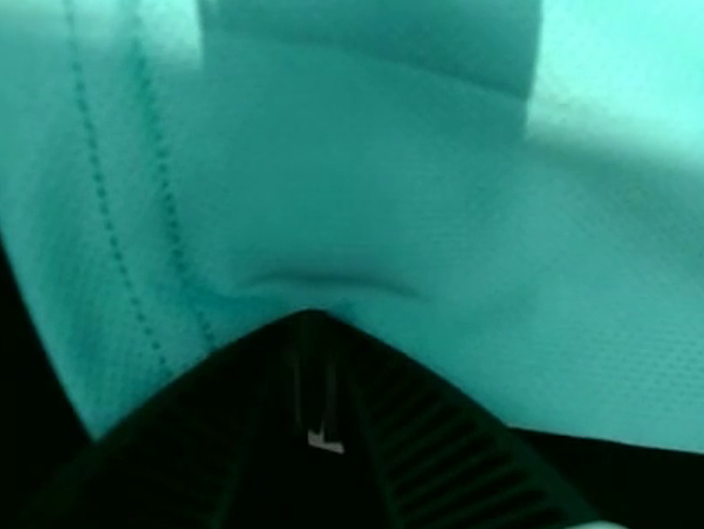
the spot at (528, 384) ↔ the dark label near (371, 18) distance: 0.07 m
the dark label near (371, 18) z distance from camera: 0.10 m
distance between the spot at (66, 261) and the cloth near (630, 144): 0.08 m
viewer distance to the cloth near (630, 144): 0.11 m
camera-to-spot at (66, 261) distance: 0.12 m
